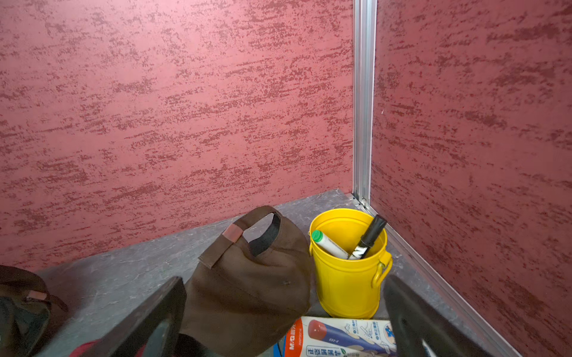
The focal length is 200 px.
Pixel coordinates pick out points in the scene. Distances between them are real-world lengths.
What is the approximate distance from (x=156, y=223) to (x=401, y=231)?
1.901 feet

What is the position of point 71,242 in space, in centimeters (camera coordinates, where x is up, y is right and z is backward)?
(-15.0, -50.1, -47.6)

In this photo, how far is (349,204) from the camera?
49.4cm

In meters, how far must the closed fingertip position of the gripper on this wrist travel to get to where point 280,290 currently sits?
0.151

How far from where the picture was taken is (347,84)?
0.459m

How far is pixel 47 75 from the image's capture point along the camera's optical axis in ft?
1.137

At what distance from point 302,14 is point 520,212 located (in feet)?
1.425

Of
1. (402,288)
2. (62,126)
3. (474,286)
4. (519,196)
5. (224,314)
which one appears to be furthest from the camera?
(62,126)

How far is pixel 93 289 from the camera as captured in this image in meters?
0.394

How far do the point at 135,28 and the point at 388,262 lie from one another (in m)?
0.515

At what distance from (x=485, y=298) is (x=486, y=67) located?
29.5 cm

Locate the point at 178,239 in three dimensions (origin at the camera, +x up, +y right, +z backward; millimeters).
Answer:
(-146, -249, -482)

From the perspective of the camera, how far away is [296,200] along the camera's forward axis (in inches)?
21.49

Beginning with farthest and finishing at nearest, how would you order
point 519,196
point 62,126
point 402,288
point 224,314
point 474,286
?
point 62,126 → point 474,286 → point 519,196 → point 224,314 → point 402,288

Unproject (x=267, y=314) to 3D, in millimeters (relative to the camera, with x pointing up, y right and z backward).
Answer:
(-139, -16, -215)

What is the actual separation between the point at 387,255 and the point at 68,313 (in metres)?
0.539

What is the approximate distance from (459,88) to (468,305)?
311 millimetres

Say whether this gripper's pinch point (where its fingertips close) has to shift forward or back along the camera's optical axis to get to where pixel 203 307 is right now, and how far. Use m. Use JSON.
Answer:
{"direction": "forward", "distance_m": 0.098}

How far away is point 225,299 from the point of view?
204 millimetres

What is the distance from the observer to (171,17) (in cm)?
34.9

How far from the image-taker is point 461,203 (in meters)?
0.296

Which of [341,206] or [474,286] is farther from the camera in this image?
[341,206]

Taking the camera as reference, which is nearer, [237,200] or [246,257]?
[246,257]

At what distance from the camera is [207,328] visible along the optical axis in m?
0.187

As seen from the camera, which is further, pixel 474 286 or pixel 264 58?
pixel 264 58

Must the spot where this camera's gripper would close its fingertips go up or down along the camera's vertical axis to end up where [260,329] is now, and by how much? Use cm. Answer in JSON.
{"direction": "down", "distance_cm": 9.8}

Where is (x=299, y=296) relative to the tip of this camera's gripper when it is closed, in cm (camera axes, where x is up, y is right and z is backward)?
(-8.0, 1.5, -13.7)
